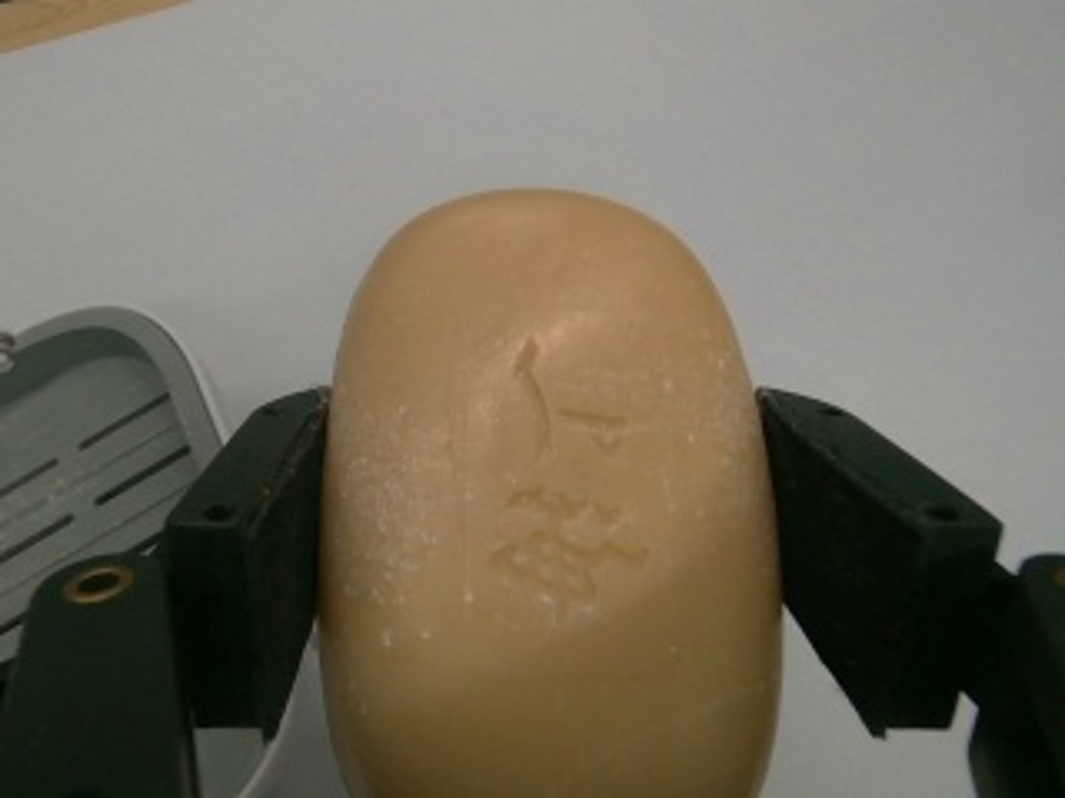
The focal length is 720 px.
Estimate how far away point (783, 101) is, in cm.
30.4
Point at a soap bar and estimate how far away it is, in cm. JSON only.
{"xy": [550, 560], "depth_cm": 7.3}
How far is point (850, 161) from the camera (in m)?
0.28
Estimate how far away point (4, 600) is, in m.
0.16
